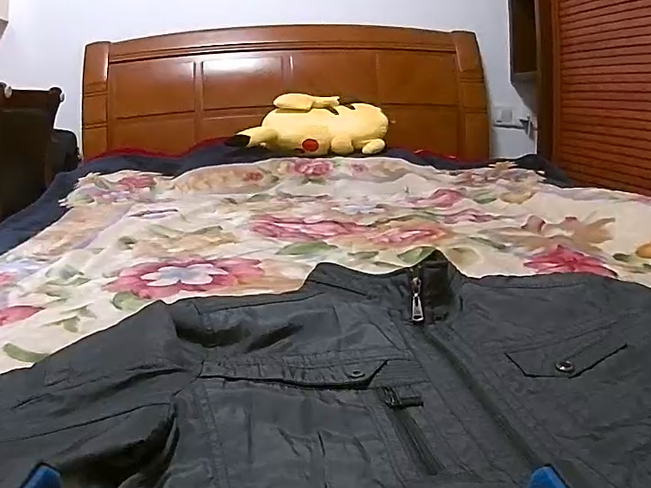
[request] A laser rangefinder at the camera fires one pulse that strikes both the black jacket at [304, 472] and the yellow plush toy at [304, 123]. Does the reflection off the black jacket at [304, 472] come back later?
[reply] no
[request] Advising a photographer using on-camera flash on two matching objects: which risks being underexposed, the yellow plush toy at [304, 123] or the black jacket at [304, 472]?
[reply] the yellow plush toy
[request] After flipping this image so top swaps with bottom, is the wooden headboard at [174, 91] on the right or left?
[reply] left
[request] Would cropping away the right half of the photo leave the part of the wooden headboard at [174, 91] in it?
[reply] yes
